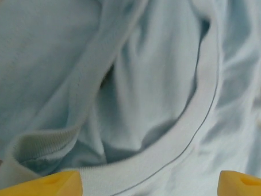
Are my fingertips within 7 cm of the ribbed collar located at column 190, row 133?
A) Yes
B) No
B) No

